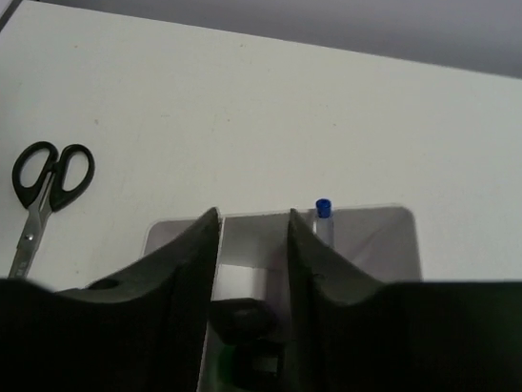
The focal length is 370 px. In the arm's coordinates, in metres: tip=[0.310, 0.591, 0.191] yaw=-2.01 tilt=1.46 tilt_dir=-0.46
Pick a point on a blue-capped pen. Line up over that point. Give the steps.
Blue-capped pen: at (322, 212)
Where the gripper would land: (229, 311)
Gap right in the picture ~ 0.040 m
Gap up in the picture ~ 0.025 m
Picture right, in the arm's axes = (cos(yaw), sin(yaw)) = (cos(-2.01), sin(-2.01)) = (-0.425, -0.905)
Picture up, in the arm's axes = (-sin(yaw), cos(yaw)) = (0.905, -0.425)
Move = gap right * picture right + gap up * picture up = 0.040 * (-0.425, -0.905) + 0.025 * (0.905, -0.425) = (0.006, -0.047) m
New position = tip + move = (0.310, 0.591) + (0.006, -0.047) = (0.316, 0.544) m
Length of the move = sqrt(0.006**2 + (-0.047)**2) = 0.047 m
Lined up to begin with (within 0.02 m)? 0.047 >= 0.02, so no
